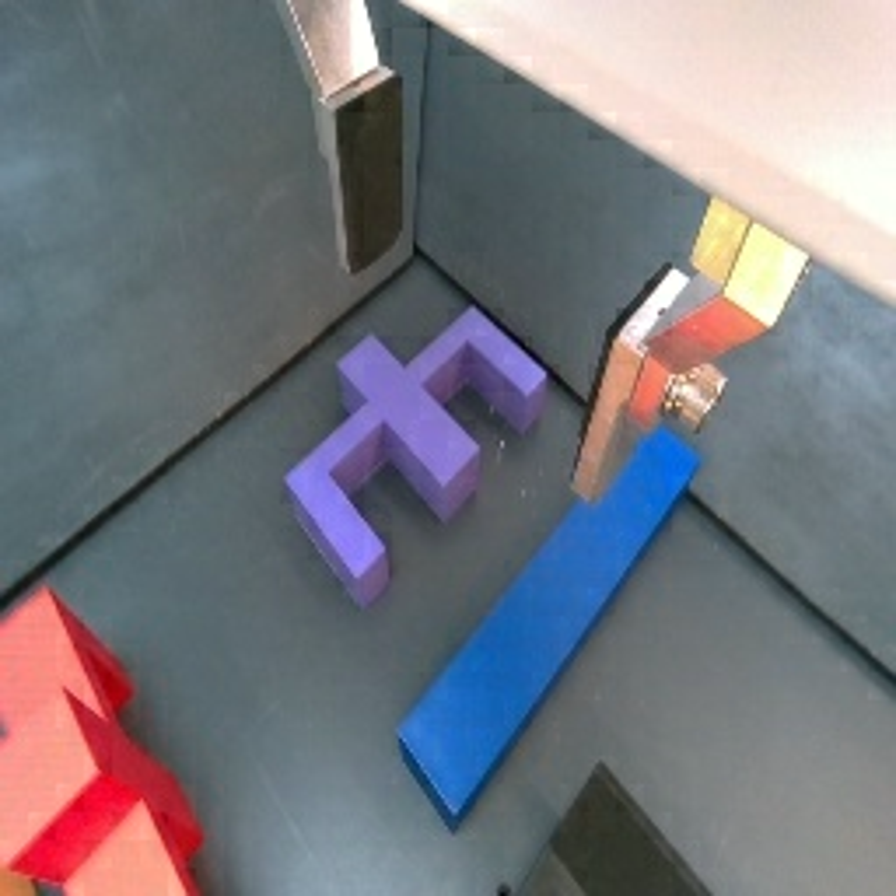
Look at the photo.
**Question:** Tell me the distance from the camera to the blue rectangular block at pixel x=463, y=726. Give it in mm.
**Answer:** Approx. 244 millimeters.

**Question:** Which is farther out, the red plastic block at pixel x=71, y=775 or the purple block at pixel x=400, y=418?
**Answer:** The purple block.

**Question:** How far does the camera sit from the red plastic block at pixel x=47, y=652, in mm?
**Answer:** Approx. 227 millimeters.

